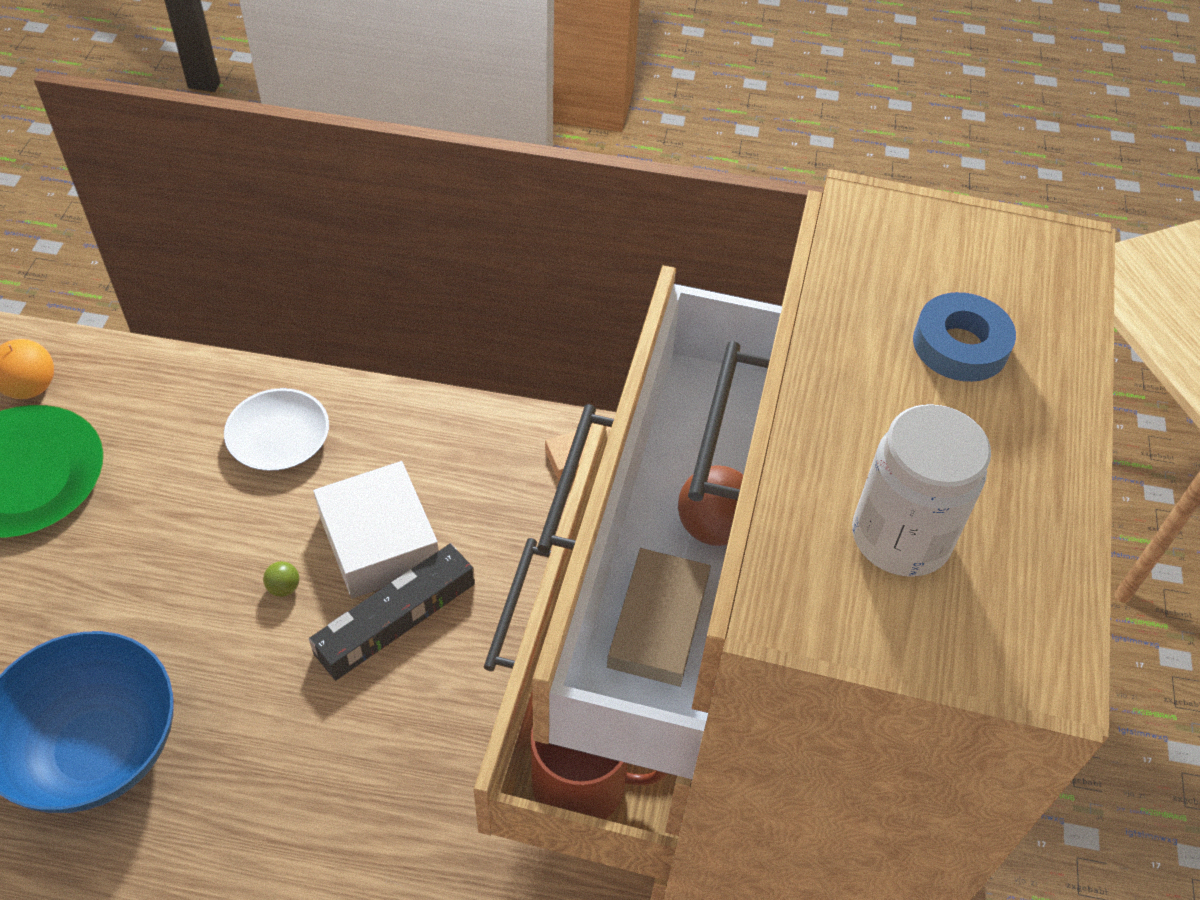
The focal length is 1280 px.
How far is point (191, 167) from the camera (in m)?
1.79
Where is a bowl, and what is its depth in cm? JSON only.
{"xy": [81, 721], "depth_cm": 134.7}
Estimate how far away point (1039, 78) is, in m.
3.13
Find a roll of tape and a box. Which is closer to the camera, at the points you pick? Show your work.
Roll of tape: at (958, 353), depth ≈ 88.9 cm
Box: at (375, 527), depth ≈ 144.4 cm
Comparison: 88.9 < 144.4
Closer: roll of tape
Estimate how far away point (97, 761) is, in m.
1.32
